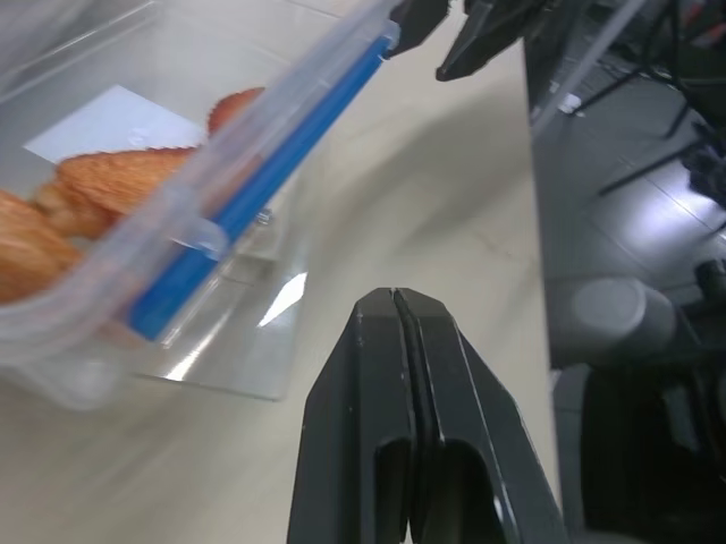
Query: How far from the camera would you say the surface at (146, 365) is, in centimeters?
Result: ~16.8 cm
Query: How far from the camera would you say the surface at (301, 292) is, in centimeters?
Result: ~19.9 cm
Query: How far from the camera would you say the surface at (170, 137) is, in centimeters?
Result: ~21.9 cm
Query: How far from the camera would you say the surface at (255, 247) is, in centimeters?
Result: ~20.6 cm
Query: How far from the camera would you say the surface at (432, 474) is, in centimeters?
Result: ~6.0 cm
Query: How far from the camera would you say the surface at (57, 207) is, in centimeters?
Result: ~14.9 cm
